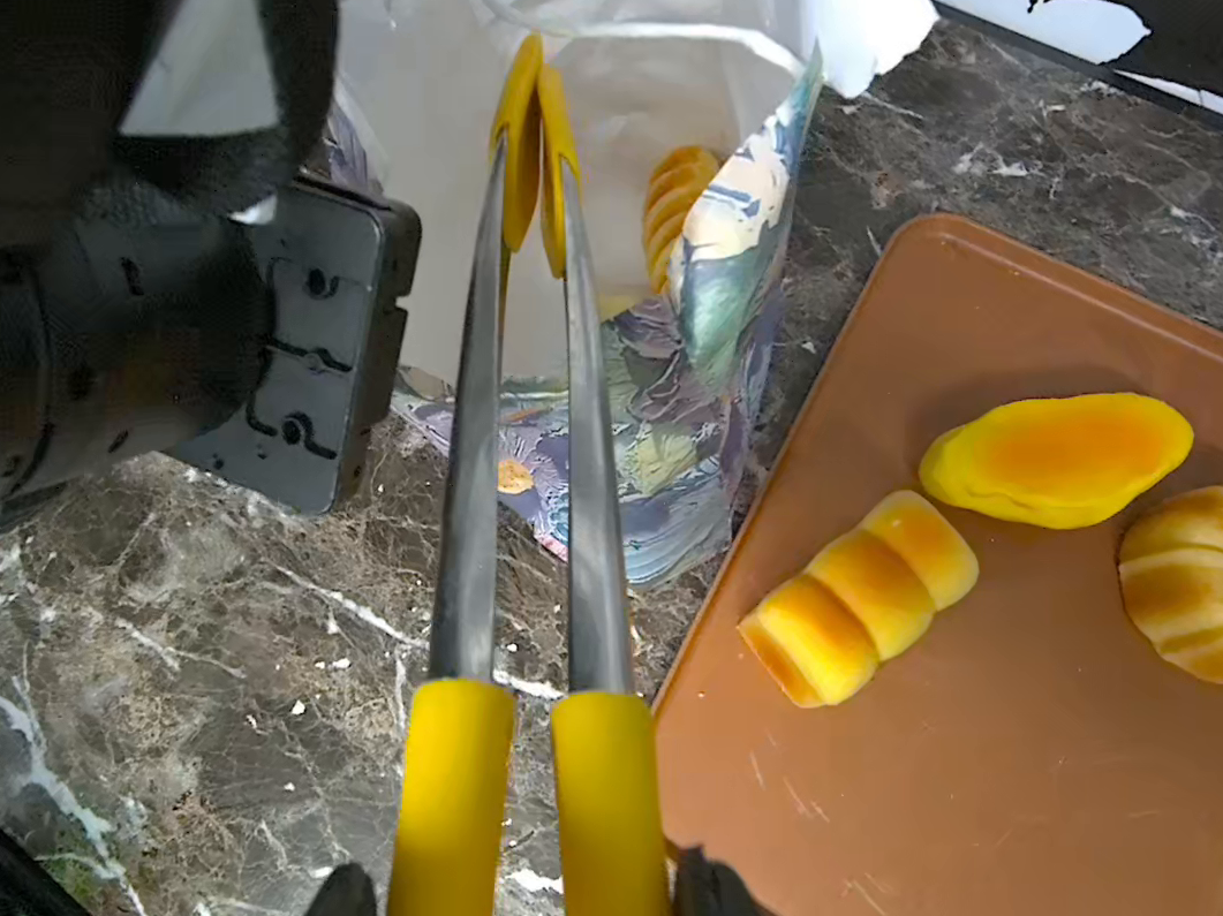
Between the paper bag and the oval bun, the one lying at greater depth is the oval bun.
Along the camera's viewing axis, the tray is 14.3 inches out.
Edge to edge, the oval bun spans 2.4 inches.
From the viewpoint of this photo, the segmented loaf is 13.2 inches away.
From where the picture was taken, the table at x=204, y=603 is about 16.9 inches away.
